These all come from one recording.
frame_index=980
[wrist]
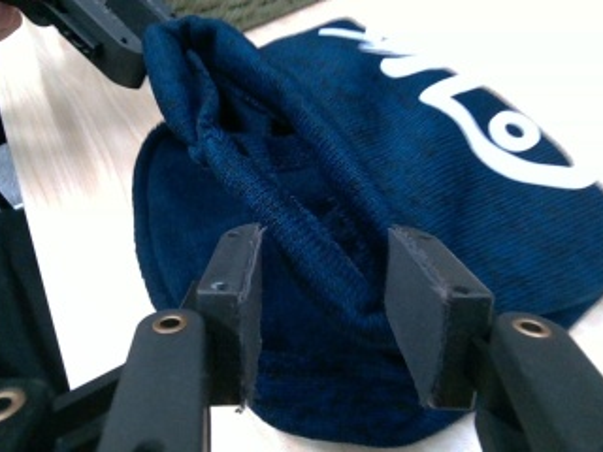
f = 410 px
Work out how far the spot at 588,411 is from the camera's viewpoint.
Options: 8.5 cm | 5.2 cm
5.2 cm
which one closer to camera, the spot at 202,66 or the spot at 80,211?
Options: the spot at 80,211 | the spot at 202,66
the spot at 202,66
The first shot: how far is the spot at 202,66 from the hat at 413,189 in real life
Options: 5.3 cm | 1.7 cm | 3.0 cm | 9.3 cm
9.3 cm
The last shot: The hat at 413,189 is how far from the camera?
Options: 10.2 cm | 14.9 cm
14.9 cm
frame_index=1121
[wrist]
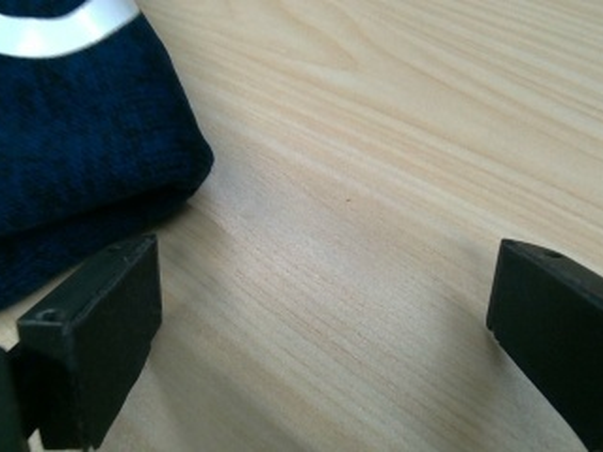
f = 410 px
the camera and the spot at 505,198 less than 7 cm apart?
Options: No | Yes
No
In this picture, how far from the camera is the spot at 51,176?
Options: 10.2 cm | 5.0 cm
10.2 cm
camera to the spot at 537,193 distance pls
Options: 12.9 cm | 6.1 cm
12.9 cm
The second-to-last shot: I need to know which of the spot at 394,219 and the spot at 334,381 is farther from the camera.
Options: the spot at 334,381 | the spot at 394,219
the spot at 334,381
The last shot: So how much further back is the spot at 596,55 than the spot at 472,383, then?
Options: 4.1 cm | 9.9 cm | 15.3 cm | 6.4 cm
6.4 cm
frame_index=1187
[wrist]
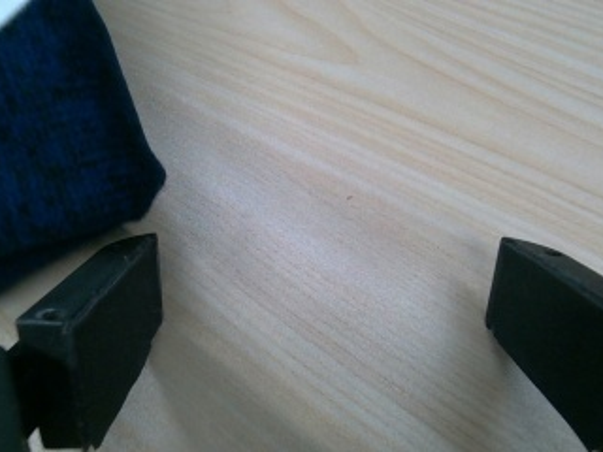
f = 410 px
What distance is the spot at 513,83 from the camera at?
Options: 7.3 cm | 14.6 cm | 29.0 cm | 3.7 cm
14.6 cm
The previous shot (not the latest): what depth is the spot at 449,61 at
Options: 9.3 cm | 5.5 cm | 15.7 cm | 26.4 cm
15.7 cm
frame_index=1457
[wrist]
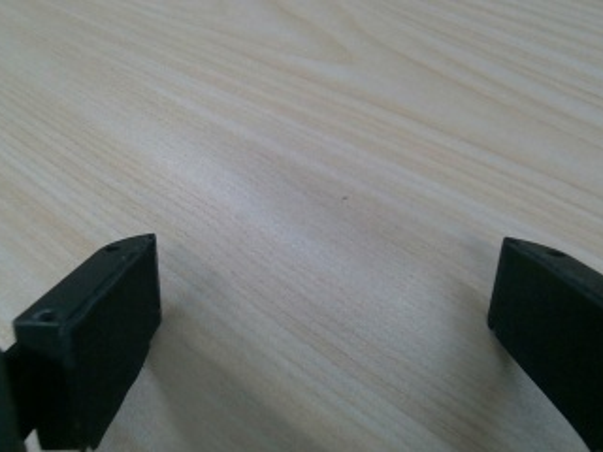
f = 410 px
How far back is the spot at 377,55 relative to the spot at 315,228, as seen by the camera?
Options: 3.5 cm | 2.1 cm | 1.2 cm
3.5 cm
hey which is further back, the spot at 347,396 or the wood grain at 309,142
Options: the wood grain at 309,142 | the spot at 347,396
the wood grain at 309,142
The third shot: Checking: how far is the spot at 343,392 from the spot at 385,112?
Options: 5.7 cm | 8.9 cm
8.9 cm
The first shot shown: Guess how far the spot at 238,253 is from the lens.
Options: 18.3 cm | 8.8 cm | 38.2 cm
8.8 cm
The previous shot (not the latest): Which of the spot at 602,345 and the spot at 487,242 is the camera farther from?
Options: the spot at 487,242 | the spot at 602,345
the spot at 487,242
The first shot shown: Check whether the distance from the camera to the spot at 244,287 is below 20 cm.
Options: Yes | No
Yes
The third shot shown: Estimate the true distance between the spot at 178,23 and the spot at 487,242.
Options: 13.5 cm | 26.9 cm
13.5 cm
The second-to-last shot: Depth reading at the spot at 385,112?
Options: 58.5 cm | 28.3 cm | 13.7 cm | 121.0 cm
13.7 cm
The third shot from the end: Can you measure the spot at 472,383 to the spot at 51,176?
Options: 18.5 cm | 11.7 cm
11.7 cm
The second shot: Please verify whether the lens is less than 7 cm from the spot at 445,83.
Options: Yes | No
No
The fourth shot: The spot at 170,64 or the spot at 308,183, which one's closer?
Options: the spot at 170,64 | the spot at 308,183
the spot at 308,183
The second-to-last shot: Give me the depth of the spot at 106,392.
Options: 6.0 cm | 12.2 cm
6.0 cm
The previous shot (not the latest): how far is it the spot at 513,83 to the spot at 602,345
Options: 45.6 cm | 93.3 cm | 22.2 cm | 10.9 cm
10.9 cm
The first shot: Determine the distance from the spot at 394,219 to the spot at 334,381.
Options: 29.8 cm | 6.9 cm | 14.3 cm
6.9 cm
